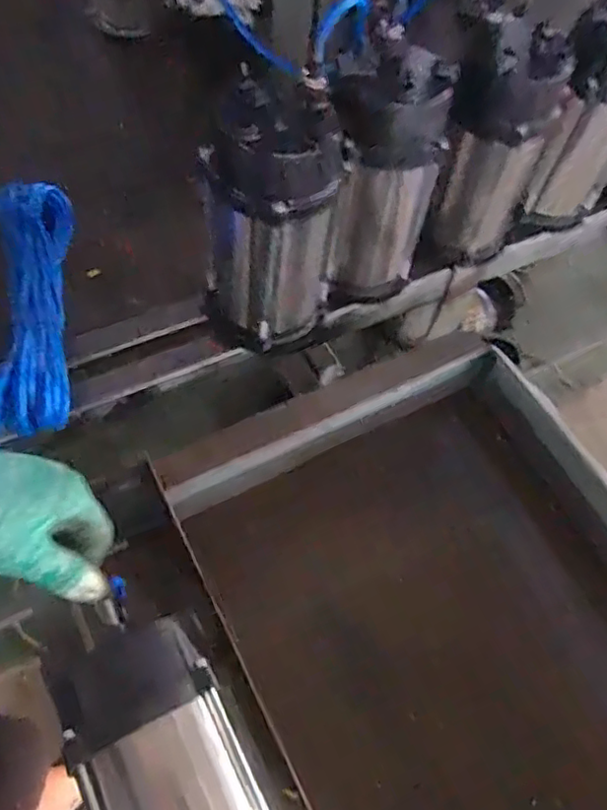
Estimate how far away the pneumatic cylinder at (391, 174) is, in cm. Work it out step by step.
Opposite edges: (370, 50), (368, 300)
Real size: about 27.1 cm
Apparent size = sqrt((370 - 368)^2 + (300 - 50)^2) = 250 px
Focal length: about 600 px
Depth = focal length * real size / apparent size = 600 * 27.1 / 250 = 65.0 cm
